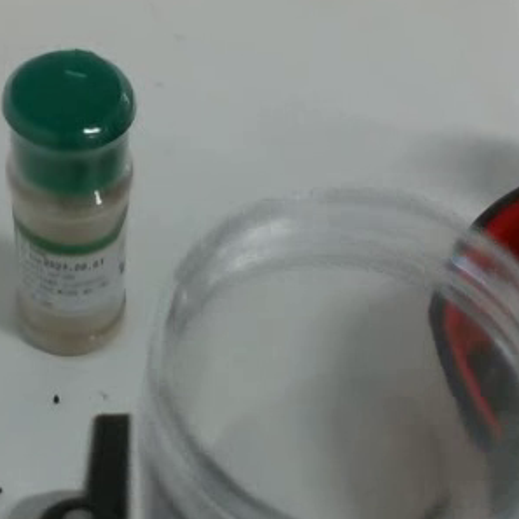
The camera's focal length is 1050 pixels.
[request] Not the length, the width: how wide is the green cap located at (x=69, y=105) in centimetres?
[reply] 3.3
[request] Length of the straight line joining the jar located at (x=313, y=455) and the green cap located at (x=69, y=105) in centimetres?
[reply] 13.1
